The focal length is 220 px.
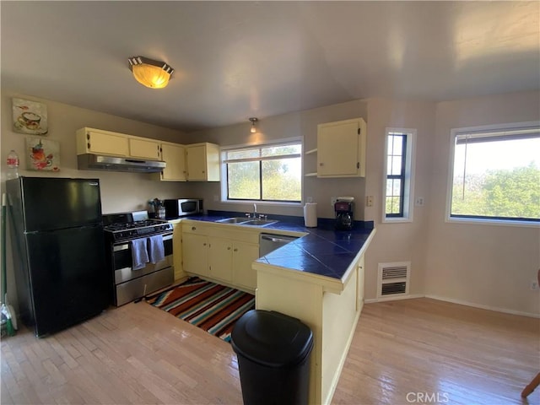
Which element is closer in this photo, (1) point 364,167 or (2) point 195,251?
(1) point 364,167

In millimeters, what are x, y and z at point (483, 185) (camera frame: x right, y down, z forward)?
(2455, -199, 2521)

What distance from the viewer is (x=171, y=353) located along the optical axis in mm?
1858

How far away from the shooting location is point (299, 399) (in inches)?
45.6

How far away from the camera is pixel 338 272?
123 centimetres

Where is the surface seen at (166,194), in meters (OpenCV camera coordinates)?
(-1.78, -0.14, 3.77)

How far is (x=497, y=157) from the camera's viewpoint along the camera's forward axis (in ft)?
8.03

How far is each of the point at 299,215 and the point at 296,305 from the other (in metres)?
1.83

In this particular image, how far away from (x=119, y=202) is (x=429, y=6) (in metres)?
3.74

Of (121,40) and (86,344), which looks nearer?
(121,40)

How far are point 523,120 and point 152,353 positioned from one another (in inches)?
168

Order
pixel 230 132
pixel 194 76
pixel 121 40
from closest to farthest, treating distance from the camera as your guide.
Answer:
pixel 121 40 < pixel 194 76 < pixel 230 132

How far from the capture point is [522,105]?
2287mm

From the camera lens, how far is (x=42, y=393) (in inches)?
59.6

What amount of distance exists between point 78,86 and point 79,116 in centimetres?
75

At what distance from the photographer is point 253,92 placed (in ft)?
7.66

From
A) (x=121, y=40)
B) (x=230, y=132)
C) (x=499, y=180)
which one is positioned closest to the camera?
(x=121, y=40)

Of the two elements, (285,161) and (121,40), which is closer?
(121,40)

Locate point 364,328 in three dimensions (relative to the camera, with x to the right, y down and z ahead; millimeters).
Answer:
(951, 1263, 2191)

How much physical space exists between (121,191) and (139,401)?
258 cm

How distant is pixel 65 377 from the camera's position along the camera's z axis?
1637 millimetres

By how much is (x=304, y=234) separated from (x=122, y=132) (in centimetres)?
295

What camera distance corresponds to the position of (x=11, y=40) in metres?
1.47
